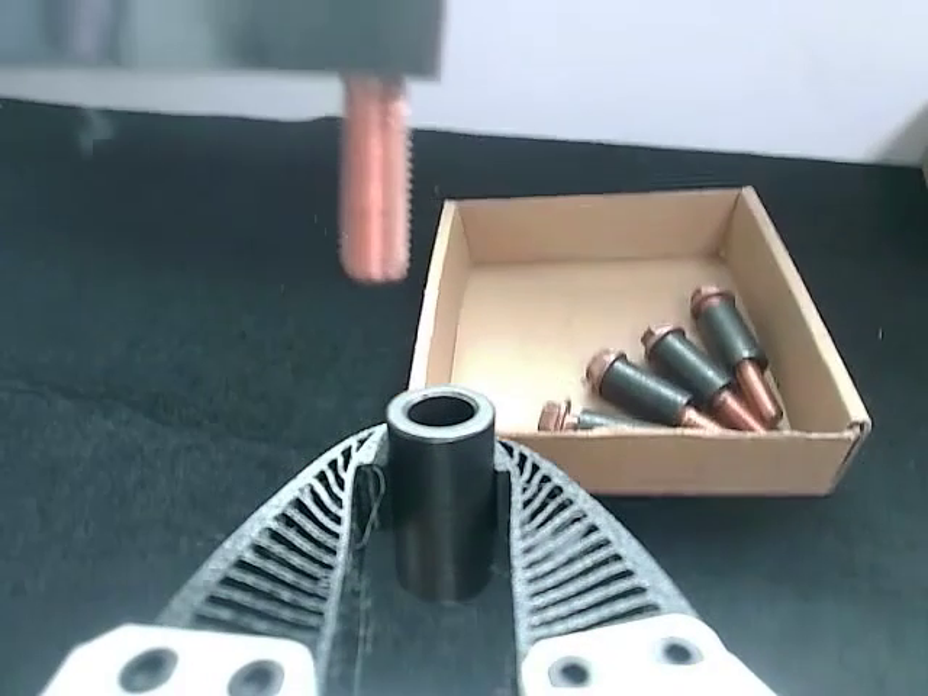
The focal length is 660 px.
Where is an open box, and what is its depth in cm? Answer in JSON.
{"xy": [638, 461], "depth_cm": 24.8}
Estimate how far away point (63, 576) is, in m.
0.258
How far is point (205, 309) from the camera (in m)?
0.371
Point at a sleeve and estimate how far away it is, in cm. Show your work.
Location: (438, 508)
Endpoints: (440, 386), (444, 602)
Span in the image = √((444 − 440)² + (602 − 386)²) = 216 px
Actual span ≈ 4.0 cm
Distance = focal length × actual span / span in the image = 660 × 4.0 / 216 = 12.2 cm
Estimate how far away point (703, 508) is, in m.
0.258
